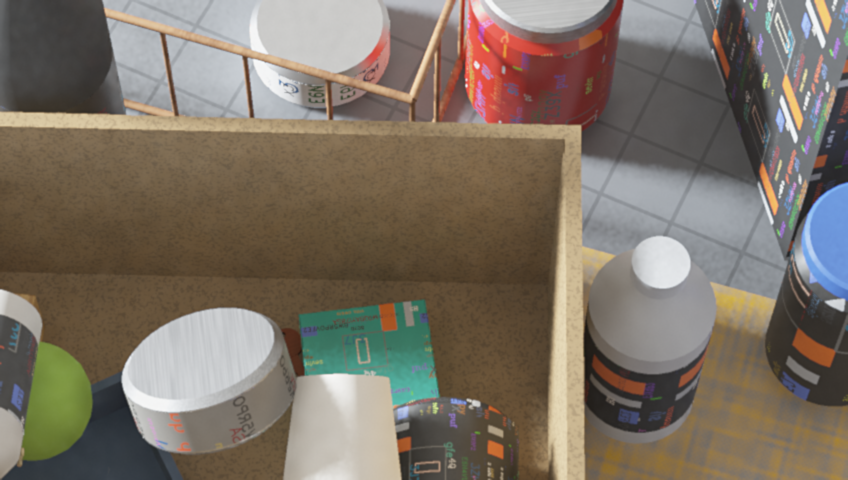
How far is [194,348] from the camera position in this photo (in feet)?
3.880

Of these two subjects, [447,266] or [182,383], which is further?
[447,266]

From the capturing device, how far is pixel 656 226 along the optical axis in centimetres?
138.1

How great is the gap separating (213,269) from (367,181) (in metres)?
0.141

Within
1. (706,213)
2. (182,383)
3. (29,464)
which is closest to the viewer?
(182,383)

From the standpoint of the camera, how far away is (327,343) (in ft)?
4.278

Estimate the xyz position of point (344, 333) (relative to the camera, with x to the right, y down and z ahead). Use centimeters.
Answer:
(-4.5, 5.3, 130.7)

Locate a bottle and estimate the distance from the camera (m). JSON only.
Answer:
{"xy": [645, 341], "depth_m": 1.212}

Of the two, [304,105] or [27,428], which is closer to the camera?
[27,428]

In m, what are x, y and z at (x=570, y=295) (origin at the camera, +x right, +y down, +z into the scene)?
(0.074, 0.028, 1.167)

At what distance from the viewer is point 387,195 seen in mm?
1268

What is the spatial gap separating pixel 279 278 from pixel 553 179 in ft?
0.649

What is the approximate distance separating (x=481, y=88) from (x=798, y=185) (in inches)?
7.93

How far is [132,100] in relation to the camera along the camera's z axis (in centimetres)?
142.1

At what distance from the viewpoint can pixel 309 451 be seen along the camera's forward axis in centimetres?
116.7

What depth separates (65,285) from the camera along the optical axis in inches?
53.35

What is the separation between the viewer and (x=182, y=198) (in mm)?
1276

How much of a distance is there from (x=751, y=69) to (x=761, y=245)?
10.5 cm
